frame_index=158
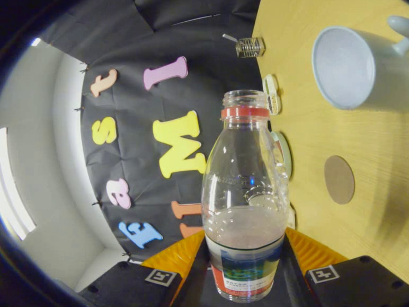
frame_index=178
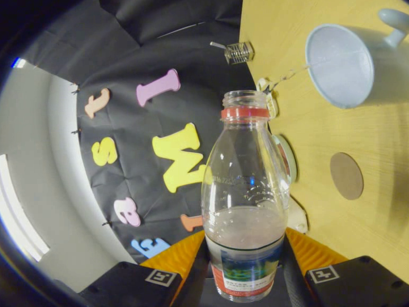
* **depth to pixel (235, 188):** 9.0 centimetres.
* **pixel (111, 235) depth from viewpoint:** 139.9 centimetres.
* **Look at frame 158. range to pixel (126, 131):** 109.1 centimetres.
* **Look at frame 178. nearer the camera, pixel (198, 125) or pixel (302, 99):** Pixel (302, 99).
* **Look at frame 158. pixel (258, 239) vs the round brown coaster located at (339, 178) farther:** The round brown coaster located at (339, 178).
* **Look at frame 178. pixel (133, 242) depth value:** 120.8 centimetres.
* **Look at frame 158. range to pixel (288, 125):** 50.6 centimetres.
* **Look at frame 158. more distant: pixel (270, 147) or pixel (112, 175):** Pixel (112, 175).
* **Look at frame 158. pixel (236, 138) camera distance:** 9.7 centimetres.
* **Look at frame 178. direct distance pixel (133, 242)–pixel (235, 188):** 153.3 centimetres.
